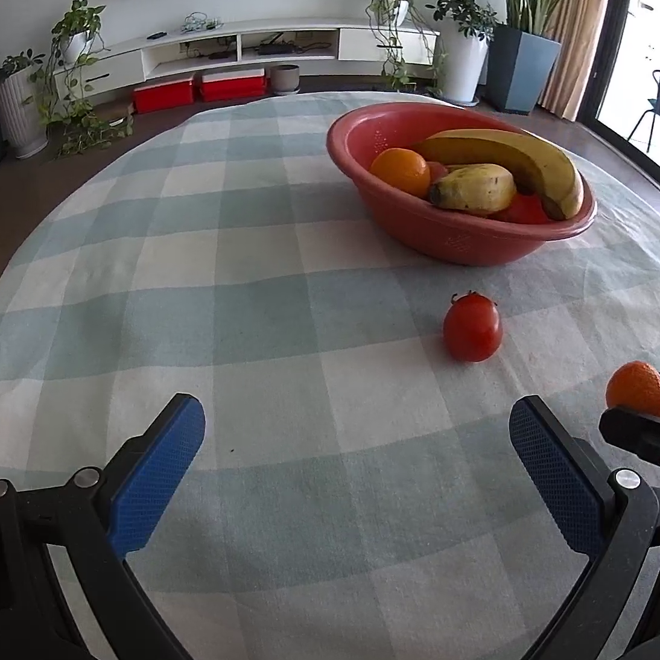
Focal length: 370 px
- I'm about to grab the tomato @ (473, 321). How wide is it, in m? Just the number.
= 0.030
- Do you think the red bowl or the small orange @ (402, 168) is closer to the camera?
= small orange
- what is distance of the tomato @ (473, 321) to the camera
Give it in m. Just the number.
= 0.175
